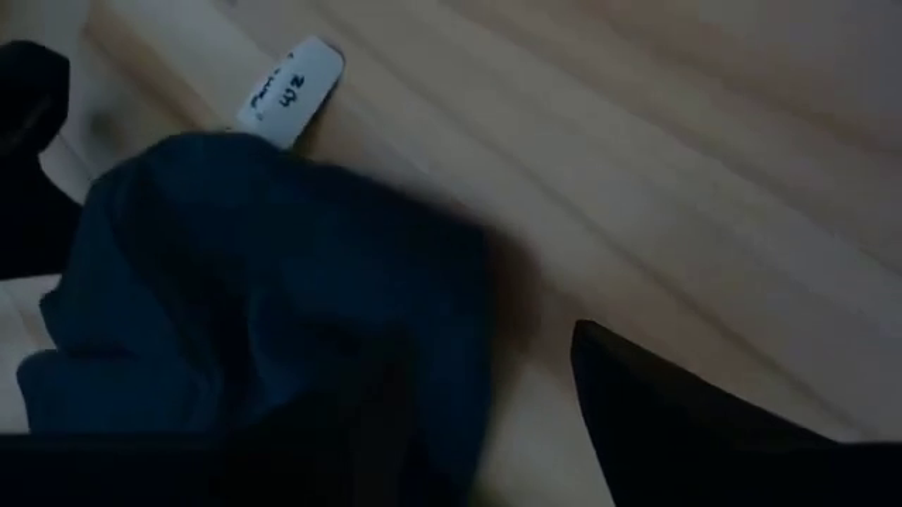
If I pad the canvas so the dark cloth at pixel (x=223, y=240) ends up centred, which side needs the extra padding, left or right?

left

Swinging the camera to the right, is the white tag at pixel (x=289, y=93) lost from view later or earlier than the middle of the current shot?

earlier

